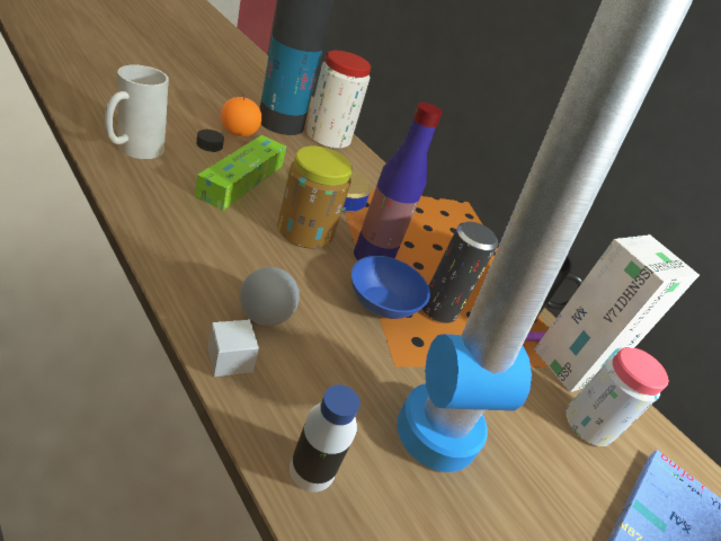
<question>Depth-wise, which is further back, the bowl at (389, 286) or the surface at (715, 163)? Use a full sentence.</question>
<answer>For the bowl at (389, 286) versus the surface at (715, 163), the deeper object is the surface at (715, 163).</answer>
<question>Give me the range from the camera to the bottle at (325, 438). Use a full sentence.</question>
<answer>The range from the camera to the bottle at (325, 438) is 43.2 cm.</answer>
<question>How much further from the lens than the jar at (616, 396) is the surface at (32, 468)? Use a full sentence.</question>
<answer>With the jar at (616, 396) set to zero depth, the surface at (32, 468) sits at 69.3 cm.</answer>
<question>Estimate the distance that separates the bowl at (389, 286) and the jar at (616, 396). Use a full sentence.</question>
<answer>The distance of the bowl at (389, 286) from the jar at (616, 396) is about 30.1 cm.</answer>
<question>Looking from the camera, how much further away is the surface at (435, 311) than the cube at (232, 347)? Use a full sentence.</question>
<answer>Taking the cube at (232, 347) as the reference, the surface at (435, 311) is farther away by 16.5 cm.</answer>
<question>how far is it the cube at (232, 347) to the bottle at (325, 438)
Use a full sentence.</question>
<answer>Taking depth into account, the cube at (232, 347) and the bottle at (325, 438) are 14.8 cm apart.</answer>
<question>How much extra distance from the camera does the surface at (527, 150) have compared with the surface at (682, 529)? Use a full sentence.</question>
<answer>Compared with the surface at (682, 529), the surface at (527, 150) is farther from the lens by 57.9 cm.</answer>
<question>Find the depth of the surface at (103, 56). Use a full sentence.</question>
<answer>In this image, the depth of the surface at (103, 56) is roughly 101.4 cm.</answer>
